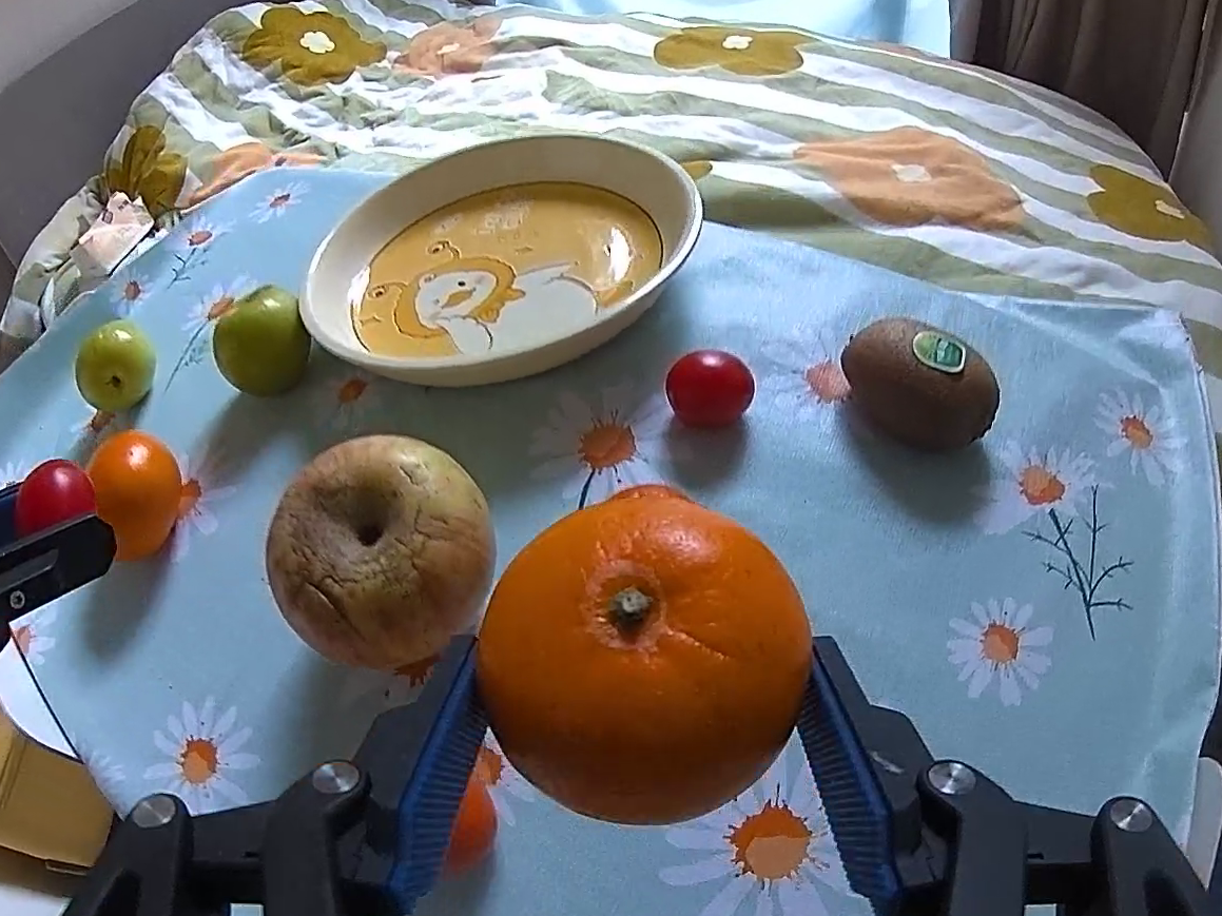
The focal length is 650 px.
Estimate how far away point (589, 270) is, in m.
0.31
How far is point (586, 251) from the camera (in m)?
0.32
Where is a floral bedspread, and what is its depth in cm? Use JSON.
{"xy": [919, 164], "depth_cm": 67.9}
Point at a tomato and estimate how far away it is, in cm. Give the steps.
Location: (709, 384)
Edge pixels: (665, 388), (754, 388)
Size in the image = 754 − 665 = 89 px
Real size ≈ 3.3 cm
Depth = focal length × real size / size in the image = 650 × 3.3 / 89 = 24.1 cm
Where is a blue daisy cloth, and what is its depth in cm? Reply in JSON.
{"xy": [1025, 588], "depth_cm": 20.2}
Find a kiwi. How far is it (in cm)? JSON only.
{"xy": [919, 384], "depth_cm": 21.9}
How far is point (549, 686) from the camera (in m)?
0.09
